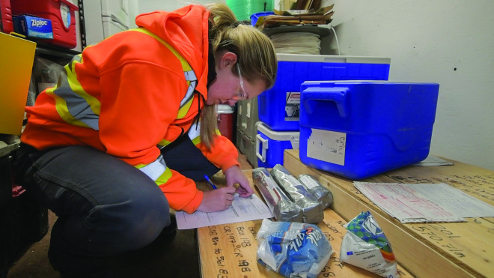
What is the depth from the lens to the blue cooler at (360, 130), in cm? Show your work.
Opposite edges: (300, 130), (433, 130)
Real size across the line of sight ~ 34.3 cm
Size in pixels = 433 - 300 = 133 px
Focal length ~ 270 px
Distance from the camera = focal length * real size / size in pixels = 270 * 34.3 / 133 = 69.6 cm
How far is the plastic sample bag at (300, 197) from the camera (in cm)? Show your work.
Opposite edges: (279, 164), (319, 222)
Real size across the line of sight ~ 17.1 cm
Size in pixels = sqrt((319 - 279)**2 + (222 - 164)**2) = 70 px
Distance from the camera = focal length * real size / size in pixels = 270 * 17.1 / 70 = 66.0 cm
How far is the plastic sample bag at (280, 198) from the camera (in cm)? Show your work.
Opposite edges: (253, 169), (299, 222)
Real size across the line of sight ~ 17.2 cm
Size in pixels = sqrt((299 - 253)**2 + (222 - 169)**2) = 70 px
Distance from the camera = focal length * real size / size in pixels = 270 * 17.2 / 70 = 66.3 cm
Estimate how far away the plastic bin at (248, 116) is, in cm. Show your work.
Opposite edges: (255, 97), (253, 141)
Real size across the line of sight ~ 26.3 cm
Size in pixels = sqrt((255 - 253)**2 + (141 - 97)**2) = 44 px
Distance from the camera = focal length * real size / size in pixels = 270 * 26.3 / 44 = 161.4 cm
